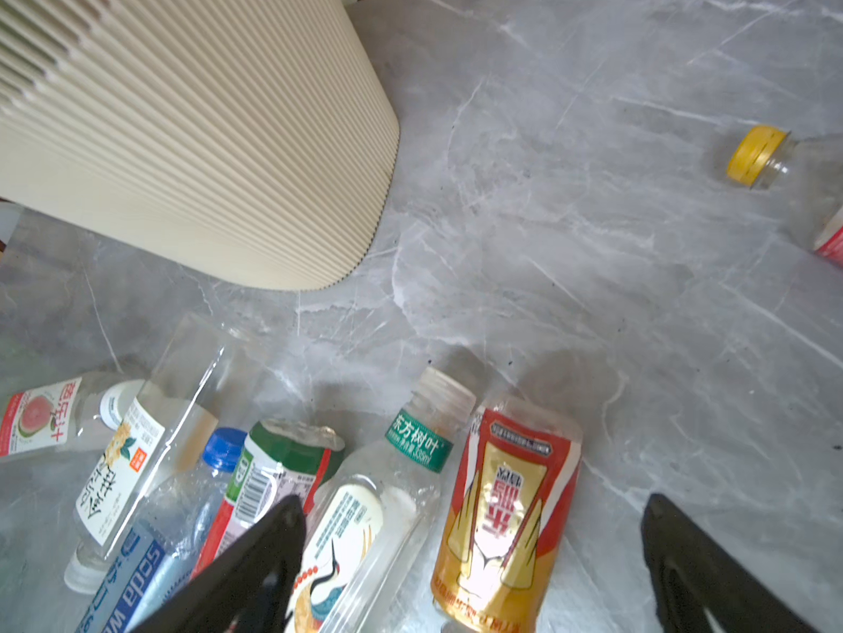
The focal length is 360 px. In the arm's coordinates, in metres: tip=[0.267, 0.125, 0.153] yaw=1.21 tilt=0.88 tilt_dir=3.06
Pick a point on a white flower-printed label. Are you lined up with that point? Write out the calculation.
White flower-printed label: at (114, 477)
Going straight down, the gripper lands at: (527, 491)
Offset right in the picture ≈ -0.296 m
Offset up in the picture ≈ -0.002 m
Picture right, in the arm's axes = (cos(yaw), sin(yaw)) = (cos(1.21), sin(1.21)) = (0.353, 0.936)
Picture up, in the arm's axes = (-sin(yaw), cos(yaw)) = (-0.936, 0.353)
Move = offset right · picture right + offset up · picture up = -0.296 · (0.353, 0.936) + (-0.002) · (-0.936, 0.353) = (-0.103, -0.278) m
Goal = tip + move = (0.267, 0.125) + (-0.103, -0.278) = (0.164, -0.153) m
Length of the move = √((-0.103)² + (-0.278)²) = 0.296 m
Lined up (within 0.02 m)? 0.296 ≥ 0.02, so no
